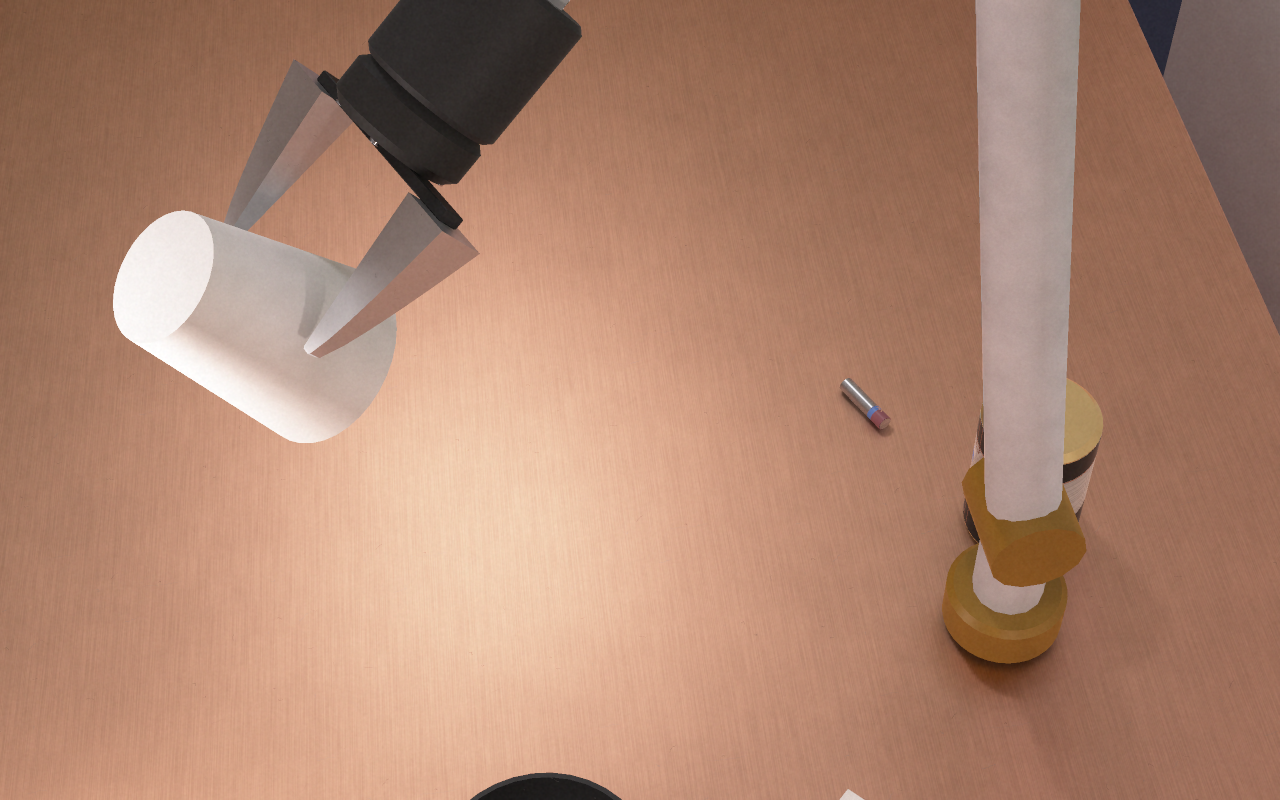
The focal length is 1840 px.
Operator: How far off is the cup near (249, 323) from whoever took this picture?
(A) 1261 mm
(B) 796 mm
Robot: B
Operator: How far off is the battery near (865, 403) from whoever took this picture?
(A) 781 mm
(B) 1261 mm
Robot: B
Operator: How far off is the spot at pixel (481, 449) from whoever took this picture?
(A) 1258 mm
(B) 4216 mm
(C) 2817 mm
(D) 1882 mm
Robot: A
